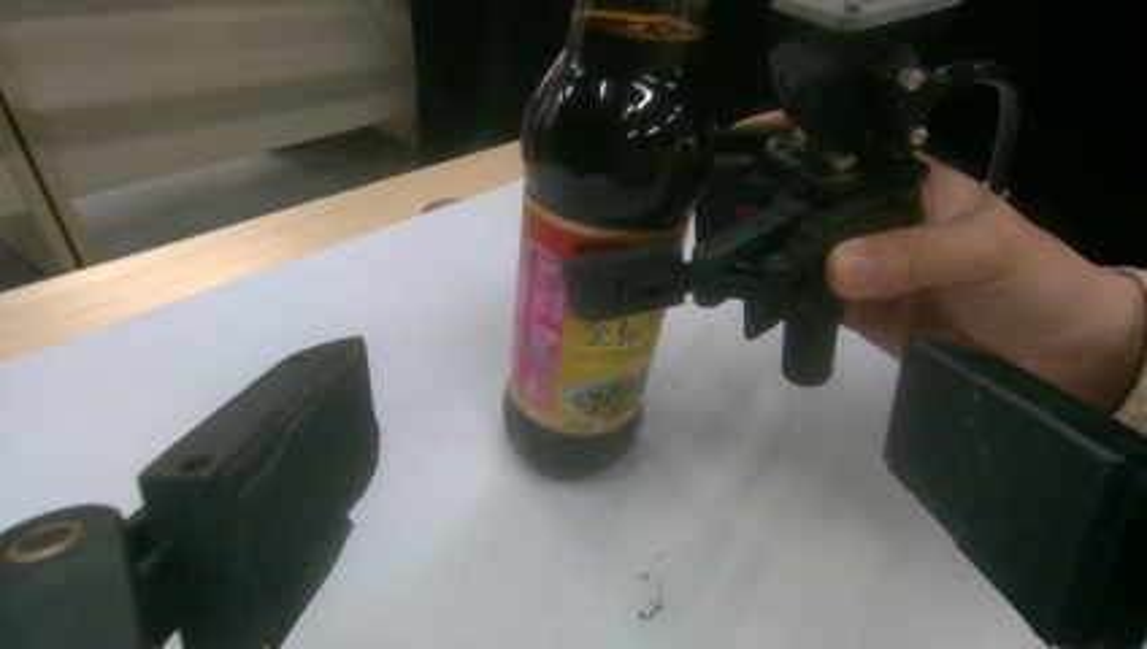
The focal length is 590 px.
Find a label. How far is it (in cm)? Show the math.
Location: (582, 358)
Endpoints: (516, 308), (657, 337)
Size in pixels = √((657 − 516)² + (337 − 308)²) = 144 px
True size ≈ 5.5 cm
Depth = focal length × true size / size in pixels = 590 × 5.5 / 144 = 22.5 cm
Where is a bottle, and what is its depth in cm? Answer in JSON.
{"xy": [615, 125], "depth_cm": 17.4}
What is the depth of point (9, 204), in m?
1.140
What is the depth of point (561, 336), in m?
0.217
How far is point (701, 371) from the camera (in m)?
0.345
